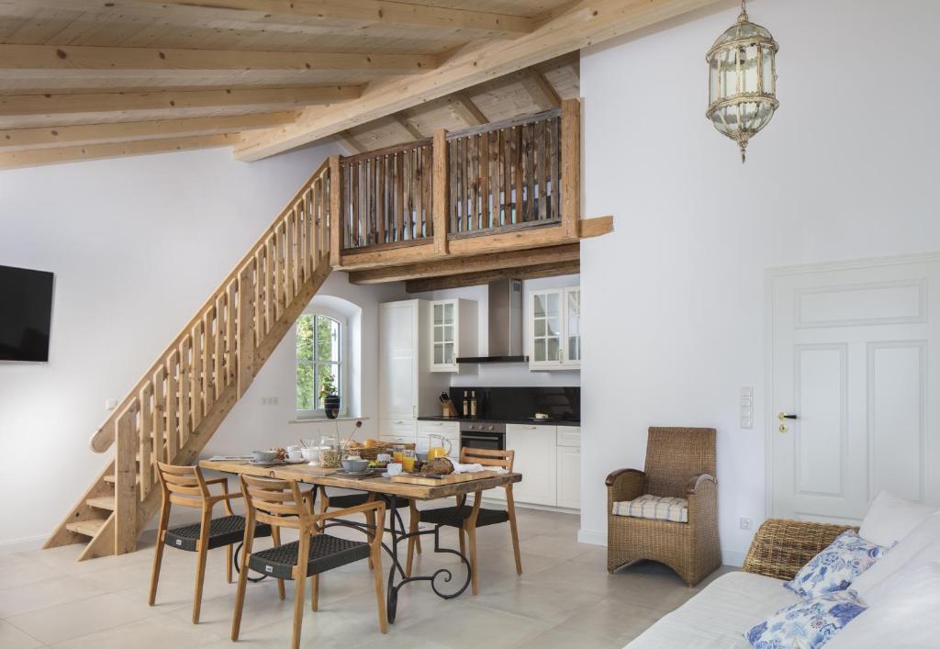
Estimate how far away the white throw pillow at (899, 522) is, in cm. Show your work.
Opposite edges: (879, 493), (939, 511)
Real size ≈ 27.0 cm
Size in pixels = √((939 - 879)² + (511 - 493)²) = 63 px
Focal length ≈ 680 px
Depth = focal length · real size / size in pixels = 680 · 27.0 / 63 = 291.4 cm
